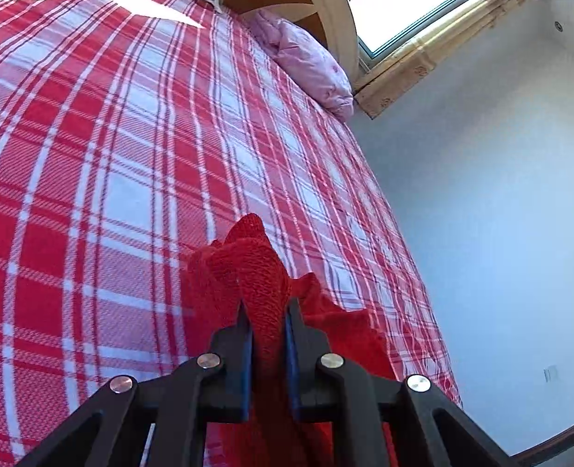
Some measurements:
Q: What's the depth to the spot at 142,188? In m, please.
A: 0.22
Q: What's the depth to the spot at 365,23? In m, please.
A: 1.33
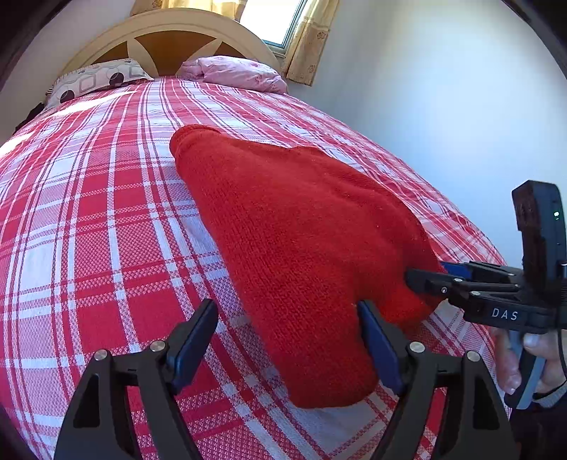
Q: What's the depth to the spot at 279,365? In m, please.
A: 0.09
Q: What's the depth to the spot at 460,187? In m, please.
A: 1.07
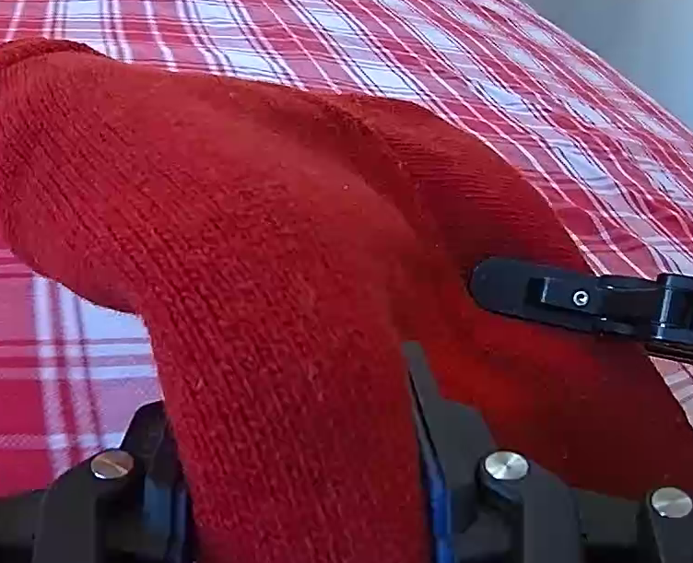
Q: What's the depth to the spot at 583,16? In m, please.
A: 1.94
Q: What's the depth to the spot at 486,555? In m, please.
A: 0.07
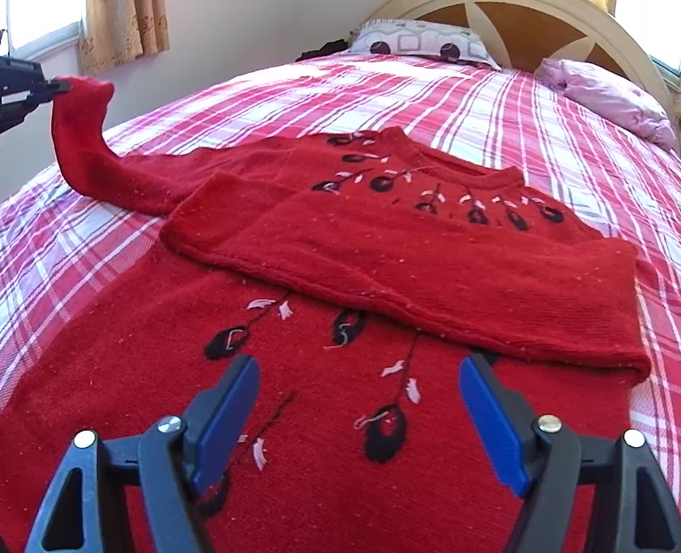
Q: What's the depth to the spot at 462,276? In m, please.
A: 0.20
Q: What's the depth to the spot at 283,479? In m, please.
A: 0.12
